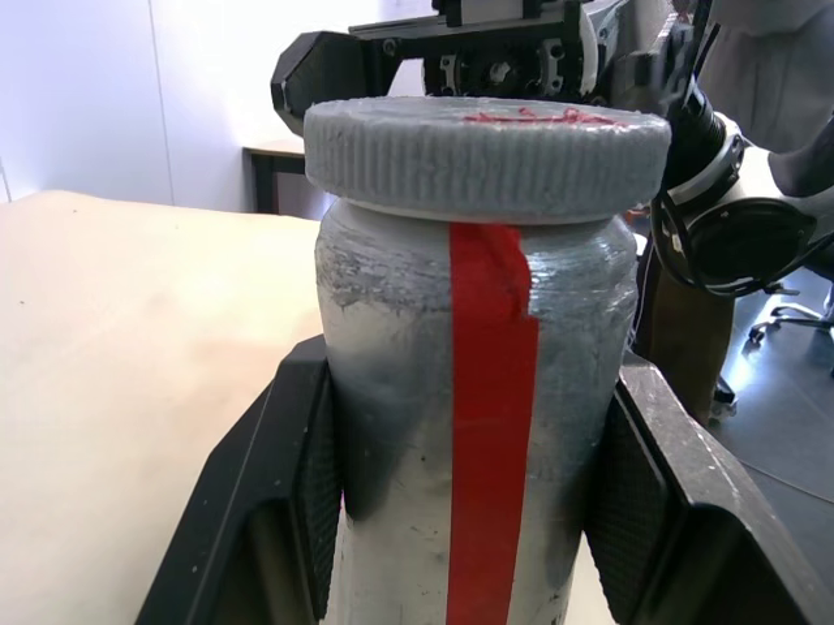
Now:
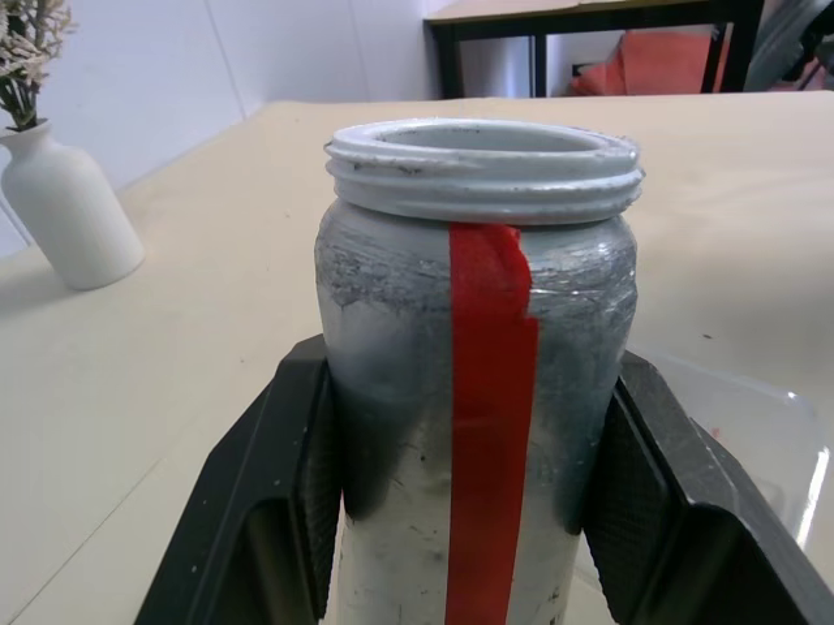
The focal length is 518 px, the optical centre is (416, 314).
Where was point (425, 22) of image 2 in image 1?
[245, 150]
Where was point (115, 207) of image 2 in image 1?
out of view
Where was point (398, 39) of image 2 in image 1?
[213, 158]
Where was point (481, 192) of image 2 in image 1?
moved
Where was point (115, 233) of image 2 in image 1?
out of view
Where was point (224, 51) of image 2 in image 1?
out of view
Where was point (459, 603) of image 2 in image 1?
on the gripper
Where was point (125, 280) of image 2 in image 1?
out of view
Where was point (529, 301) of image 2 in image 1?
moved
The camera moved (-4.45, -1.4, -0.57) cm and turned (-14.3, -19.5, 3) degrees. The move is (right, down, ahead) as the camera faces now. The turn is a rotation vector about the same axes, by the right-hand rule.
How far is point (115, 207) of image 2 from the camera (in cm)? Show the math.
Match in image 1: out of view, so can't triangulate
Depth: about 47.1 cm
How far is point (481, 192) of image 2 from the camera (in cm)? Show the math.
Match in image 1: it moved, so can't triangulate
Depth: about 5.7 cm
